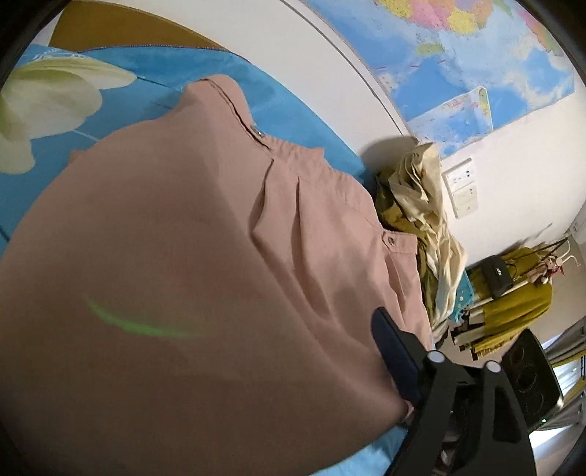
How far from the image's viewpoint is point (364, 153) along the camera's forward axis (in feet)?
1.159

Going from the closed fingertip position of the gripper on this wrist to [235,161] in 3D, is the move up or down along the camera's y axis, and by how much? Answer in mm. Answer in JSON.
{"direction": "up", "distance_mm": 89}

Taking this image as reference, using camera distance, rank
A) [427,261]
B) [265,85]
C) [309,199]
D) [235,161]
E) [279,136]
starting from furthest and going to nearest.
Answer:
1. [427,261]
2. [279,136]
3. [265,85]
4. [309,199]
5. [235,161]

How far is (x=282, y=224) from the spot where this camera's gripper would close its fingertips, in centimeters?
5.3

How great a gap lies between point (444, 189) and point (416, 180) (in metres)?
0.203

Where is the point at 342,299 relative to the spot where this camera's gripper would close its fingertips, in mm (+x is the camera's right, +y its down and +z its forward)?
(32, -5, 11)

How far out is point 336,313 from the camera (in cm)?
13.2

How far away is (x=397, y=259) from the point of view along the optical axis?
0.292 metres

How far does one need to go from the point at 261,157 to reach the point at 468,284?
0.956 m

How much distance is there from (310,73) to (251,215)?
24.2 cm

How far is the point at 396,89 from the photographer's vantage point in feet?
0.788

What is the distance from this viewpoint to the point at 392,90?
0.242 meters

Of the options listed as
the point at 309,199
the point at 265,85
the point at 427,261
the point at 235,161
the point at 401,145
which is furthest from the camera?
the point at 427,261

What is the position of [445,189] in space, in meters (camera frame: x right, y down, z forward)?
(0.363, -0.155, 0.436)

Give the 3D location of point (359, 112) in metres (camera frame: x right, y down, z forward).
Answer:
(0.099, -0.213, 0.281)

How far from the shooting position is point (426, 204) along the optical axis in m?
0.326

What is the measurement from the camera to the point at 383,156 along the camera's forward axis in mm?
359

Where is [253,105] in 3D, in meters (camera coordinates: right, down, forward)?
(-0.050, -0.182, 0.230)

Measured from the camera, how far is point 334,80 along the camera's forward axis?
9.18 inches

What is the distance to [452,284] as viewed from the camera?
1.285ft

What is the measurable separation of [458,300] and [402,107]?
32.14 inches

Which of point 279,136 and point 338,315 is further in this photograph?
point 279,136

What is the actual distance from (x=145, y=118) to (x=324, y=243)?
0.542 ft

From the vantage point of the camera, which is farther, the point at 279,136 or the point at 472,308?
the point at 472,308

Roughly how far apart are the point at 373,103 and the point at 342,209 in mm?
214

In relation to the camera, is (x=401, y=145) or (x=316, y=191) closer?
(x=316, y=191)

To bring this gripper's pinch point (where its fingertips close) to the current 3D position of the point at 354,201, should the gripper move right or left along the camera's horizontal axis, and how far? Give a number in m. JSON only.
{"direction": "right", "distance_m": 0.060}
